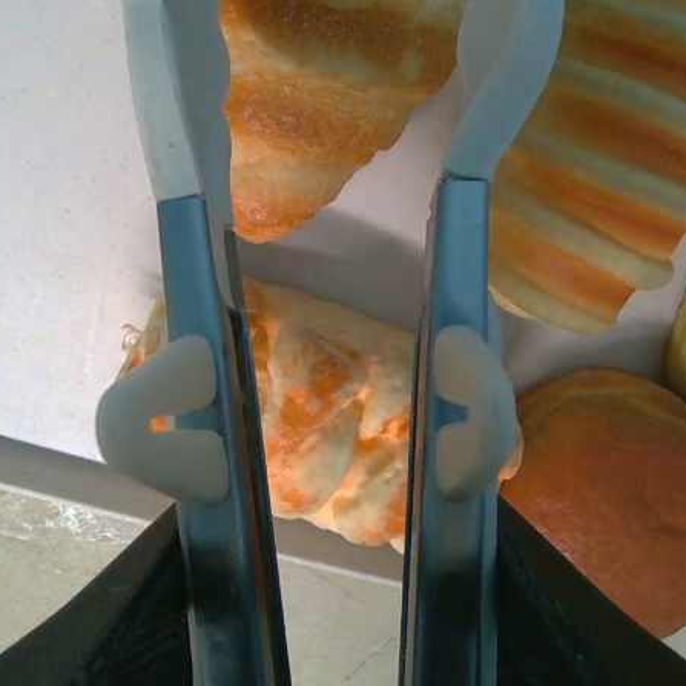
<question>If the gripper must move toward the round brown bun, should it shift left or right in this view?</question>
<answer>right</answer>
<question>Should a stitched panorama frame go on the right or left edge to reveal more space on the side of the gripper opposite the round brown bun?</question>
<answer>left</answer>
